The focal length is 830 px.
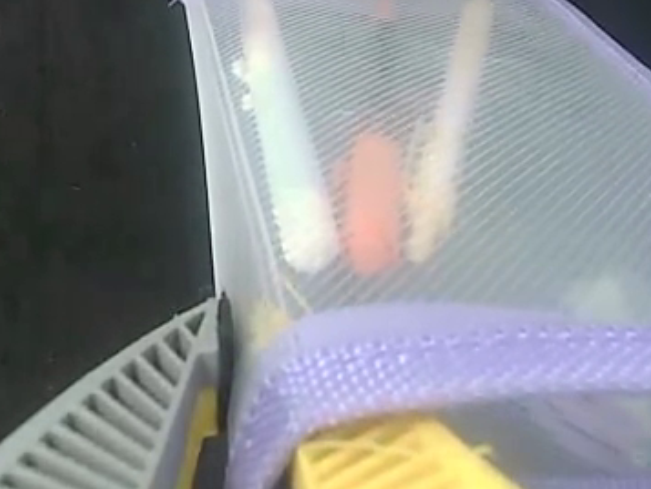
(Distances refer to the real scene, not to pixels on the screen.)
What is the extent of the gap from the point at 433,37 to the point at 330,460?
6.51 inches

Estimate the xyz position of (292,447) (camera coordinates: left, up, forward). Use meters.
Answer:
(0.004, -0.024, 0.098)

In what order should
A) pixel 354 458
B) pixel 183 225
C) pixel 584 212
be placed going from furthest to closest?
1. pixel 183 225
2. pixel 584 212
3. pixel 354 458

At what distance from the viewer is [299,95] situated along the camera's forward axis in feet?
0.680

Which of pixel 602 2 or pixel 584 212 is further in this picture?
pixel 602 2

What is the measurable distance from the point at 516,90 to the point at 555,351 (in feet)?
0.421

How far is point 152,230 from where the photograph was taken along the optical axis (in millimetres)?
278

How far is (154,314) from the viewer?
0.906 ft

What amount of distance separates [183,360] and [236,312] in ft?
0.080

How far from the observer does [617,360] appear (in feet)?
0.354

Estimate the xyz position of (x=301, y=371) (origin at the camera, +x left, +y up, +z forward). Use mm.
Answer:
(3, -15, 102)

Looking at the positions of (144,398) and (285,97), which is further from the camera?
(285,97)

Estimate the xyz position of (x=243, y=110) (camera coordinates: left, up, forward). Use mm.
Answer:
(20, 32, 199)

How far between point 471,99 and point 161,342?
0.126m

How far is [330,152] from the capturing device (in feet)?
0.641

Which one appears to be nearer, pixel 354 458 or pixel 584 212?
pixel 354 458

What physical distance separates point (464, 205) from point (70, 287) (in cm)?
14.9

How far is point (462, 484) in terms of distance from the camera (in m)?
0.089

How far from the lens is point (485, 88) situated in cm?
22.1

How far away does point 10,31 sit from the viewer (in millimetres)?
283

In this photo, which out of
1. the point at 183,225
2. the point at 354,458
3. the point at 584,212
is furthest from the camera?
the point at 183,225

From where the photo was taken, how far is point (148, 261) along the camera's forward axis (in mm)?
278
